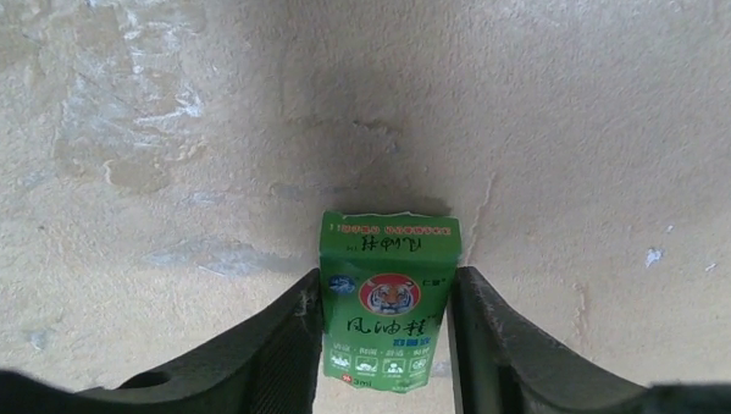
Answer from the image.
Depth to the spot at (184, 117), please. Report lengths in cm.
Answer: 11.9 centimeters
Which is more close to camera, the spot at (557, 250) or the spot at (303, 330)?
Answer: the spot at (303, 330)
Measure the spot at (217, 178) to the spot at (557, 250), straight line. Report lengths in cm.
Answer: 9.6 centimeters
What depth does the camera see the spot at (217, 178) at? Report lengths in cm.
Answer: 13.1 centimeters
